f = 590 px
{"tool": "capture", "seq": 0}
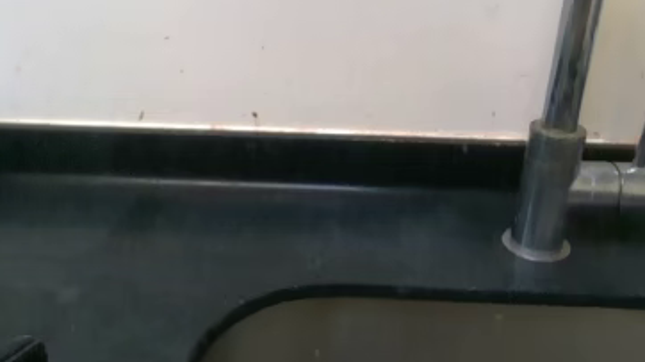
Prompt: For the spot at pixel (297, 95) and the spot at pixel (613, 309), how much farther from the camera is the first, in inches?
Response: approximately 4.4 in

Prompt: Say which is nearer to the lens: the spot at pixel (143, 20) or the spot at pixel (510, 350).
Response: the spot at pixel (510, 350)

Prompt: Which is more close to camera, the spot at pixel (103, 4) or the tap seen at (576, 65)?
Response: the tap seen at (576, 65)

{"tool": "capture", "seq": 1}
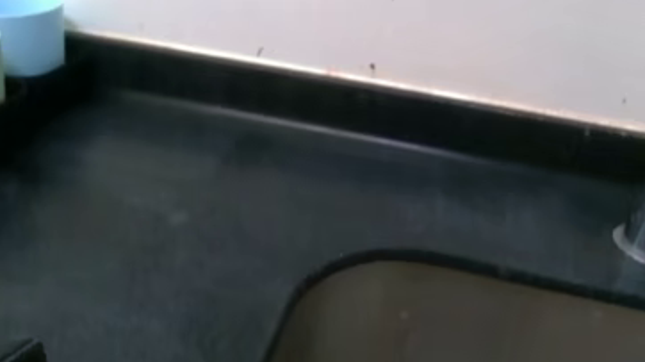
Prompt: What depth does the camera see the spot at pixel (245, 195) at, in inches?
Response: approximately 16.9 in

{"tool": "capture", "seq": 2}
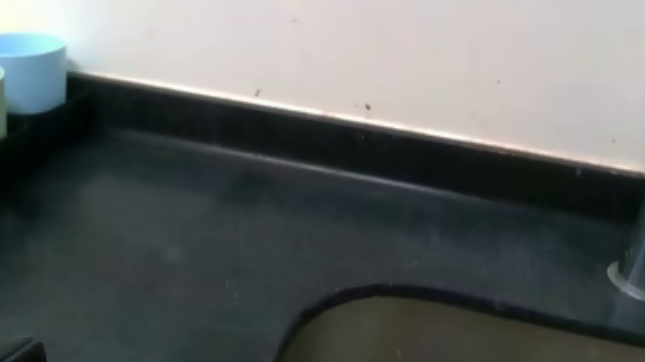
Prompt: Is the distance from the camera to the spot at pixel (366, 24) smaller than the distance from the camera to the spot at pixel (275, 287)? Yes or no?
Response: no

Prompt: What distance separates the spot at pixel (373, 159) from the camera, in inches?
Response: approximately 20.0 in

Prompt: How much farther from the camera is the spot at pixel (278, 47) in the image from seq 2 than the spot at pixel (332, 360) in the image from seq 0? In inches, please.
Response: 3.6 in

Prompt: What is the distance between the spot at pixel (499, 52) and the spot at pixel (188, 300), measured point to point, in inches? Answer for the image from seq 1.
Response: approximately 11.9 in

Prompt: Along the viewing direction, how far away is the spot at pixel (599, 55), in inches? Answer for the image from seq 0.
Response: approximately 18.3 in

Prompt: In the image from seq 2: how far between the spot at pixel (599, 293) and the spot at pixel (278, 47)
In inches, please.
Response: approximately 12.4 in

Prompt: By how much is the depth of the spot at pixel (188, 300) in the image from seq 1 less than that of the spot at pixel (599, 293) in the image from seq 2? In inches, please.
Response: 2.4 in

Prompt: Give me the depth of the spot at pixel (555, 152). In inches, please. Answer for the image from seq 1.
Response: approximately 18.5 in

